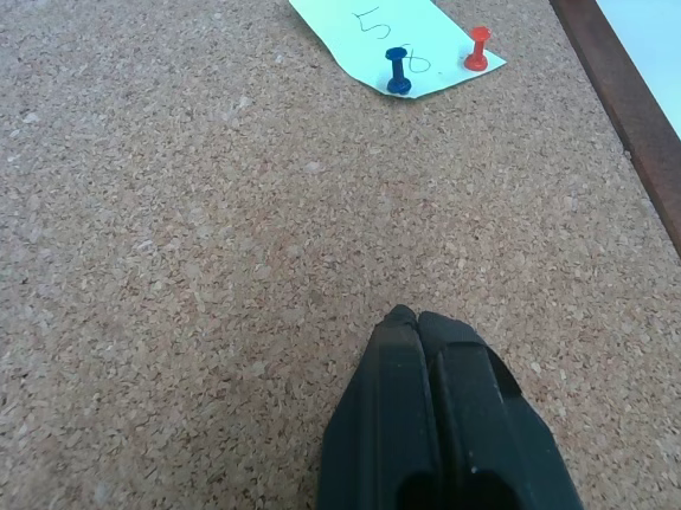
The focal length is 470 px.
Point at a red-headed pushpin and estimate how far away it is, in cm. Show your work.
Pixel: (476, 49)
Endpoints: (475, 70), (480, 26)
Apparent span = √((480 − 475)² + (70 − 26)²) = 44 px
True span ≈ 1.4 cm
Distance = focal length × true span ÷ apparent span = 470 × 1.4 ÷ 44 = 15.0 cm
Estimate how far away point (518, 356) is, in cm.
10.3
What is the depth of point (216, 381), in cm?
9.7
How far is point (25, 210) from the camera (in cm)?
11.7
